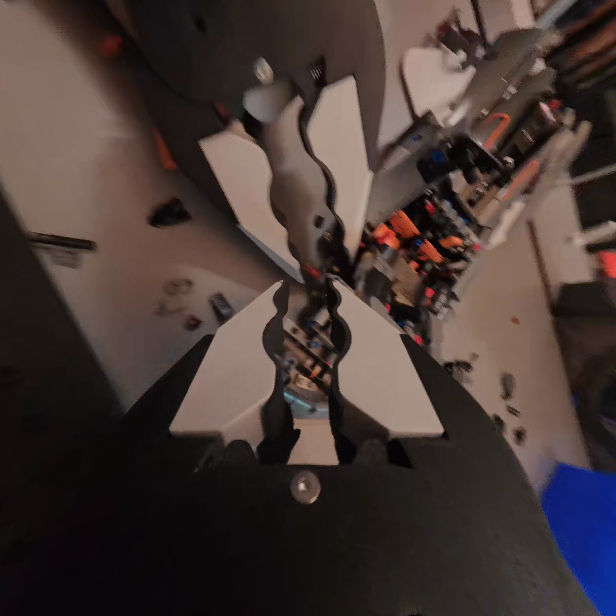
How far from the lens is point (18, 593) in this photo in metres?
0.106

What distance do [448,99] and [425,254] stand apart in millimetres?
222

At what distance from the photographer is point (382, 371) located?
0.260 ft

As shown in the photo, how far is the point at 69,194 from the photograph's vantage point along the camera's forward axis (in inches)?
5.41

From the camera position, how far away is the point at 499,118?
0.178 meters

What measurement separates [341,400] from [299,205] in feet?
0.553

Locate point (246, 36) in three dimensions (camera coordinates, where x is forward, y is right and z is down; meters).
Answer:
(0.091, -0.022, -0.096)

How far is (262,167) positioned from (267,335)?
0.082 metres

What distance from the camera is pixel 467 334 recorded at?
293 mm

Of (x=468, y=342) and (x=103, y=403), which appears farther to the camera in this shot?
(x=468, y=342)

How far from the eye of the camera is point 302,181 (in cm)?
20.4

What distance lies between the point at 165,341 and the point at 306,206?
0.140 metres

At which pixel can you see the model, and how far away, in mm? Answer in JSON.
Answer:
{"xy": [416, 253], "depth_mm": 198}

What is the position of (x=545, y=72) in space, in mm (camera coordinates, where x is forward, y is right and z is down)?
(180, 166, -165)

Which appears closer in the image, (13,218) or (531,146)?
(13,218)

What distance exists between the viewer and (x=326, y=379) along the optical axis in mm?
196

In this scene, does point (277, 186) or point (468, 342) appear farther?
point (468, 342)

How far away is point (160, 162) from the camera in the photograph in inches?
6.23
